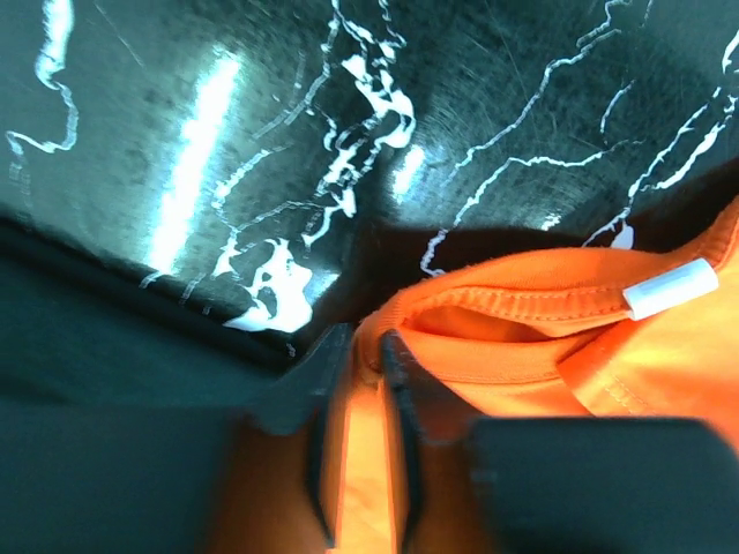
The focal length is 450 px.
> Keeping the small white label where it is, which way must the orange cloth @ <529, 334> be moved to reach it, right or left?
right
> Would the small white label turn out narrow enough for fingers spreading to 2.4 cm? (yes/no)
Yes.
